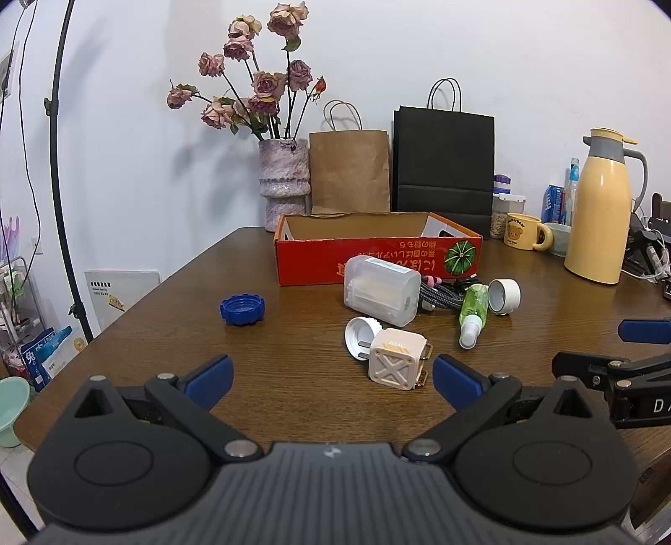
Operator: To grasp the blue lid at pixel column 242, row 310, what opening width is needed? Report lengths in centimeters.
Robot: 5.5 cm
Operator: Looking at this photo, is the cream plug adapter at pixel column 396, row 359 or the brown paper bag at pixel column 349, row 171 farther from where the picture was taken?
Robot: The brown paper bag
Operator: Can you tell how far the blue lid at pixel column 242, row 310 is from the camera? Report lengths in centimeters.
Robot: 35.4 cm
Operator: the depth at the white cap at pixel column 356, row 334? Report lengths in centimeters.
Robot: 30.7 cm
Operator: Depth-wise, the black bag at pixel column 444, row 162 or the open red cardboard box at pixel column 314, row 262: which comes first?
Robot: The open red cardboard box
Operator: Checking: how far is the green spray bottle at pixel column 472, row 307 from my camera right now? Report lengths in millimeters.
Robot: 337 mm
